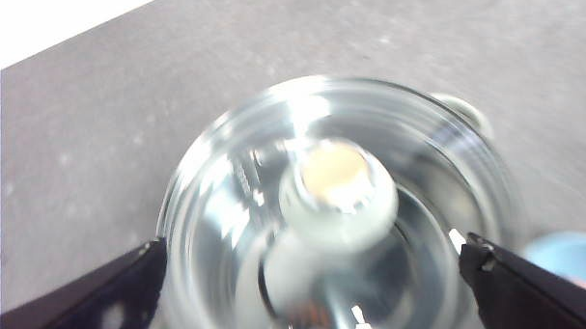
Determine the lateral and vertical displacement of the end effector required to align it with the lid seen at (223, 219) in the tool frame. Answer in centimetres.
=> 7.1 centimetres to the left; 8.7 centimetres down
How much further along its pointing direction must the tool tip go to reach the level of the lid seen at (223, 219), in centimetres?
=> roughly 18.3 centimetres
